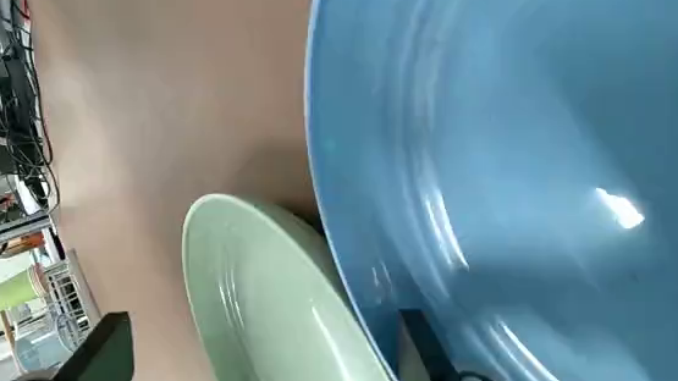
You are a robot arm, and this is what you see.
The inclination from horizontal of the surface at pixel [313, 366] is 1 degree.
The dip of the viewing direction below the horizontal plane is 36 degrees.
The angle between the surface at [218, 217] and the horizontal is 46 degrees.
